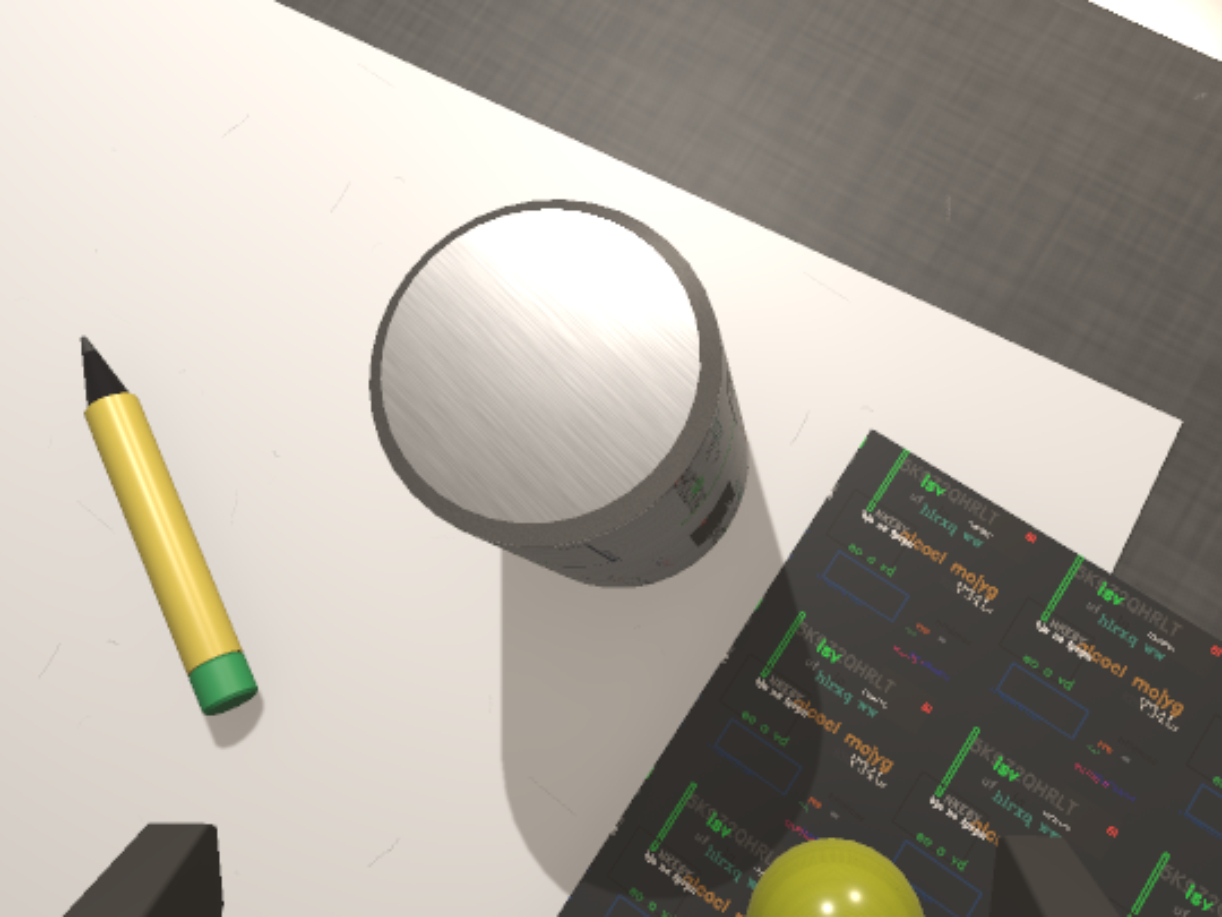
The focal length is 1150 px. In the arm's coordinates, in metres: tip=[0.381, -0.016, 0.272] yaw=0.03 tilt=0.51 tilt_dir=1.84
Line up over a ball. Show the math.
Ball: pixel (833, 895)
Going straight down, the gripper lands at: (731, 758)
Gap right in the image ≈ 0.026 m
Gap up in the image ≈ -0.026 m
Image right, in the arm's axes = (cos(yaw), sin(yaw)) = (cos(0.03), sin(0.03)) = (1.000, 0.030)
Image up, in the arm's axes = (-sin(yaw), cos(yaw)) = (-0.030, 1.000)
Move = gap right × image right + gap up × image up = 0.026 × (1.000, 0.030) + (-0.026) × (-0.030, 1.000) = (0.027, -0.025) m
Goal = tip + move = (0.381, -0.016) + (0.027, -0.025) = (0.408, -0.041) m
Distance to move = √(0.027² + (-0.025)²) = 0.037 m
Already lined up (within 0.02 m)? 0.037 ≥ 0.02, so no
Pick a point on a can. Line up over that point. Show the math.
Can: pixel (562, 392)
Going straight down, the gripper lands at: (731, 758)
Gap right in the image ≈ -0.028 m
Gap up in the image ≈ 0.076 m
Image right, in the arm's axes = (cos(yaw), sin(yaw)) = (cos(0.03), sin(0.03)) = (1.000, 0.030)
Image up, in the arm's axes = (-sin(yaw), cos(yaw)) = (-0.030, 1.000)
Move = gap right × image right + gap up × image up = -0.028 × (1.000, 0.030) + 0.076 × (-0.030, 1.000) = (-0.030, 0.075) m
Goal = tip + move = (0.381, -0.016) + (-0.030, 0.075) = (0.351, 0.059) m
Distance to move = √((-0.030)² + 0.075²) = 0.081 m
Already lined up (within 0.02 m)? 0.081 ≥ 0.02, so no
